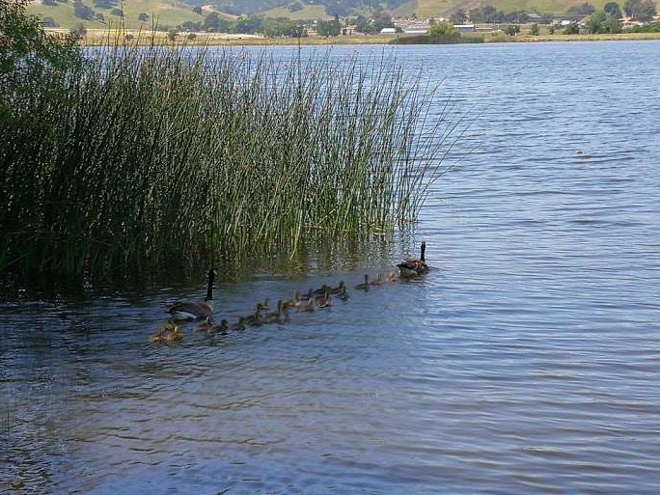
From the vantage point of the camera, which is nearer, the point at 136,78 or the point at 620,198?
the point at 136,78

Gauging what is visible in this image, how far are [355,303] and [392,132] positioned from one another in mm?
4243

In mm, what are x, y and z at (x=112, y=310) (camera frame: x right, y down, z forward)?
(-2320, 668, 11621)

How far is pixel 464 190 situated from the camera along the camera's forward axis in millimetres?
22014

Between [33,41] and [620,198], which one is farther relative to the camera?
[620,198]

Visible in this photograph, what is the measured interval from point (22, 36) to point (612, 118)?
100ft

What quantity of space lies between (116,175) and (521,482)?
7329 mm

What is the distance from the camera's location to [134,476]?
267 inches

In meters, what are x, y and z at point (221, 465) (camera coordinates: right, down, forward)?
(-0.69, 1.39, 7.00)

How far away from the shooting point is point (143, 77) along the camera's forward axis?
13460 millimetres

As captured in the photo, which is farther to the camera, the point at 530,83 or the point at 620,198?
the point at 530,83

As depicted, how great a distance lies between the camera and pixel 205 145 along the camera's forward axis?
44.7ft

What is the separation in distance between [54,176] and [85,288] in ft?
4.35

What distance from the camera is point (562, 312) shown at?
1162 cm

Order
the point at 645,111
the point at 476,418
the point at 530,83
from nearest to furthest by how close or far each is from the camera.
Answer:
the point at 476,418, the point at 645,111, the point at 530,83

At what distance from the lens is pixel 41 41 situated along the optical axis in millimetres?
11351

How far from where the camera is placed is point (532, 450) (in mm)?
7291

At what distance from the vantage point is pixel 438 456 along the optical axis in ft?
23.6

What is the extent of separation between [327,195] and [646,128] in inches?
855

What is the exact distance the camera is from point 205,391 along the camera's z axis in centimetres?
875

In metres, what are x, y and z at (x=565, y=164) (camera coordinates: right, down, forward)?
(5.64, -1.99, 26.06)

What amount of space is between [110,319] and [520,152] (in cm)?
1897

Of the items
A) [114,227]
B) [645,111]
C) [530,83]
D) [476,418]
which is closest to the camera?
[476,418]
